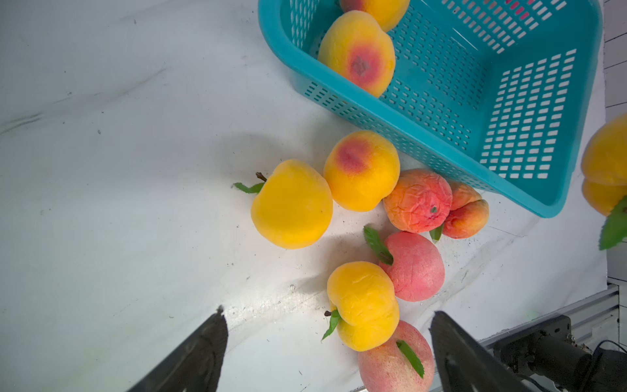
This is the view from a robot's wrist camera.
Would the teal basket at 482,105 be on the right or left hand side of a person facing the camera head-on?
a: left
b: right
a
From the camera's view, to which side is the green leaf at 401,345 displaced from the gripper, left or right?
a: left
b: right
b
